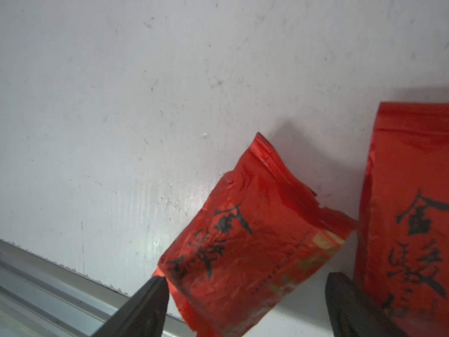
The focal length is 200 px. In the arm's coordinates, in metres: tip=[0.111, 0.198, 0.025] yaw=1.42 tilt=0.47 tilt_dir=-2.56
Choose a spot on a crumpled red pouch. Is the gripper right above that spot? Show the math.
Crumpled red pouch: at (249, 246)
Where the gripper would land: (232, 280)
Offset right in the picture ≈ 0.011 m
Offset up in the picture ≈ 0.023 m
Picture right, in the arm's axes = (cos(yaw), sin(yaw)) = (cos(1.42), sin(1.42)) = (0.150, 0.989)
Picture up, in the arm's axes = (-sin(yaw), cos(yaw)) = (-0.989, 0.150)
Move = offset right × picture right + offset up × picture up = 0.011 × (0.150, 0.989) + 0.023 × (-0.989, 0.150) = (-0.021, 0.014) m
Goal = tip + move = (0.111, 0.198) + (-0.021, 0.014) = (0.090, 0.212) m
Length of the move = √((-0.021)² + 0.014²) = 0.025 m
Lined up (within 0.02 m)? 0.025 ≥ 0.02, so no
